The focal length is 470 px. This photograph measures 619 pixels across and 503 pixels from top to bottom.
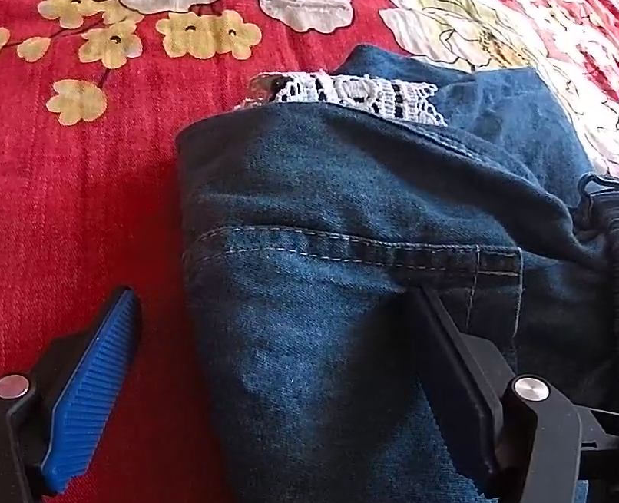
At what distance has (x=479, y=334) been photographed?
11.6cm

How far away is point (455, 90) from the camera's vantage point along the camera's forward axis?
0.551 ft

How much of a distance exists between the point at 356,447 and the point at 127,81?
145 mm

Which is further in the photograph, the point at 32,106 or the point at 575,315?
the point at 32,106

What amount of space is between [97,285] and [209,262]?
41mm

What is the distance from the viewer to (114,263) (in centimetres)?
13.0

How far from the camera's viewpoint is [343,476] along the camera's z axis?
9.2cm

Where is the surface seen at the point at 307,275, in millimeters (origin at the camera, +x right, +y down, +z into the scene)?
(0, 5, 109)

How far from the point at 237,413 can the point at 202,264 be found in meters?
0.036

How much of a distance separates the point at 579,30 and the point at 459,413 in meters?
0.380

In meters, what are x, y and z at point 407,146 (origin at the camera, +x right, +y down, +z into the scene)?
(0.028, -0.029, 0.129)

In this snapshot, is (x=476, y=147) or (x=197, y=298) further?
(x=476, y=147)

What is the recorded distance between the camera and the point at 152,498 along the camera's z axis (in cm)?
10.6

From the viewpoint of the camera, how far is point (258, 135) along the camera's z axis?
0.395ft

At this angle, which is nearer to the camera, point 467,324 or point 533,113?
point 467,324

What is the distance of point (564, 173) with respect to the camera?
0.587 ft

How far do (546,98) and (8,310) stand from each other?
0.233 metres

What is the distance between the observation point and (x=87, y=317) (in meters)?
0.121

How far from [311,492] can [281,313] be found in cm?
4.0

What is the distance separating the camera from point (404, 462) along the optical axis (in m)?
0.096

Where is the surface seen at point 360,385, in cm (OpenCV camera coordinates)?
(1.2, 3.0, 10.3)

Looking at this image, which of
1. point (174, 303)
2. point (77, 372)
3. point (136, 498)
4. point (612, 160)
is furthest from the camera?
point (612, 160)

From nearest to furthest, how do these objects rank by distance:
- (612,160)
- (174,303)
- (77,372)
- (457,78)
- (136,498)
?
(77,372) → (136,498) → (174,303) → (457,78) → (612,160)
